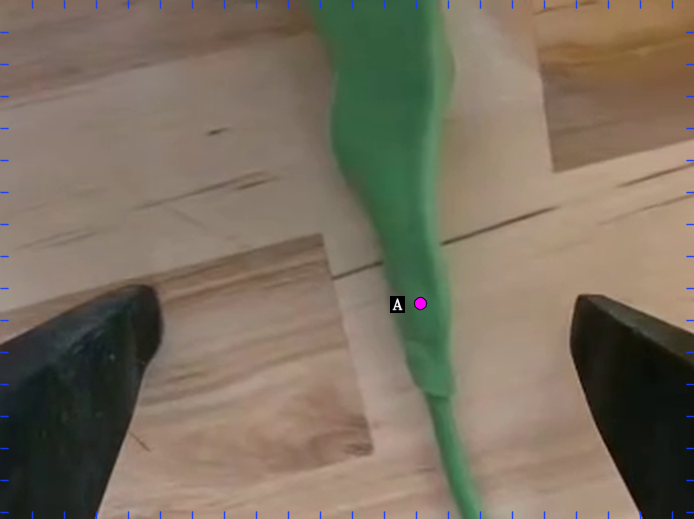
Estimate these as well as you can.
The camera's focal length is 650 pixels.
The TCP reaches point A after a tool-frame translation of 0.2 in right, 0.4 in up and 0.4 in back.
